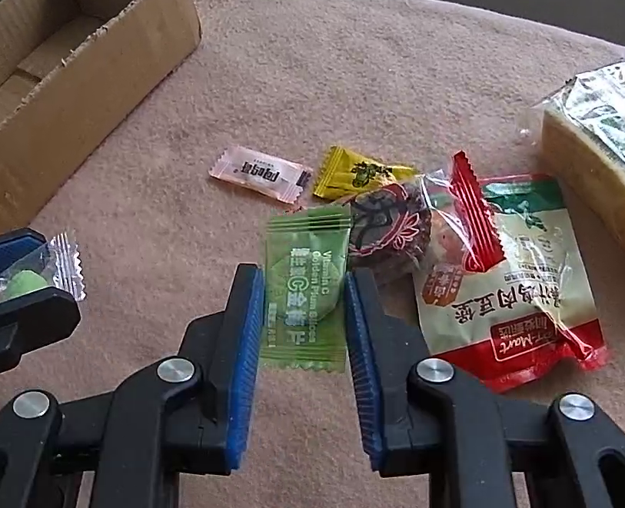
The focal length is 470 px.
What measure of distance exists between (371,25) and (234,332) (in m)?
0.25

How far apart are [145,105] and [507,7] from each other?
25.91 inches

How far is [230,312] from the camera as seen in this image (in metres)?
0.10

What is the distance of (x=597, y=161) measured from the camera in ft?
0.57

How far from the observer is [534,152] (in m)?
0.21

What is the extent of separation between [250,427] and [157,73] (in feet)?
0.70

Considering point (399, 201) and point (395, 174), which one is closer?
point (399, 201)

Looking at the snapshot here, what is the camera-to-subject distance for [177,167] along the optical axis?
0.24 metres

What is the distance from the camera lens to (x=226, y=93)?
26.2 cm

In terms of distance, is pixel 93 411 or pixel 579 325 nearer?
pixel 93 411

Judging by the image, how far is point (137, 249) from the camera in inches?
8.53

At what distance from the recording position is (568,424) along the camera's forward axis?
6.9 centimetres

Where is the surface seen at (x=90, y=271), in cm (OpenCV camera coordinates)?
(-10.6, 1.2, 21.2)

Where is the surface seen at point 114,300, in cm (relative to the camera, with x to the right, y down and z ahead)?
(-9.0, 2.4, 20.4)

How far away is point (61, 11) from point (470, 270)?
0.38 m

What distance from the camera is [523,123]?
0.729 feet

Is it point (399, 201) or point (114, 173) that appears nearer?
point (399, 201)
